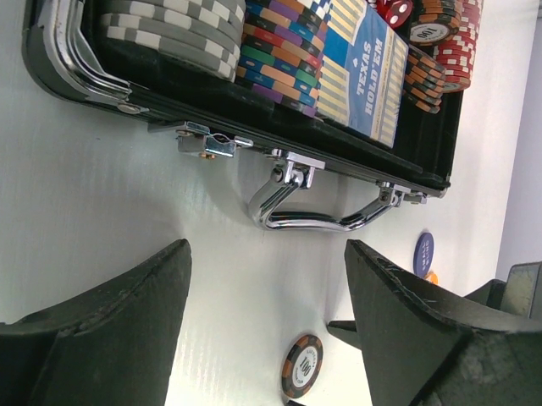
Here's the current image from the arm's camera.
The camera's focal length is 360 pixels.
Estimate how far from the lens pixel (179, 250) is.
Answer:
13.2 cm.
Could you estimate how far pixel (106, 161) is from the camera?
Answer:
12.5 cm.
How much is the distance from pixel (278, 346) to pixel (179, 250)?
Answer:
11.1 cm.
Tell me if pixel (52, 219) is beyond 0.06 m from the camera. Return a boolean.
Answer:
True
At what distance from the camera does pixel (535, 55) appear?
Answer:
74.9 cm.
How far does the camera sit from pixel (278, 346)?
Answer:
21.2 cm.
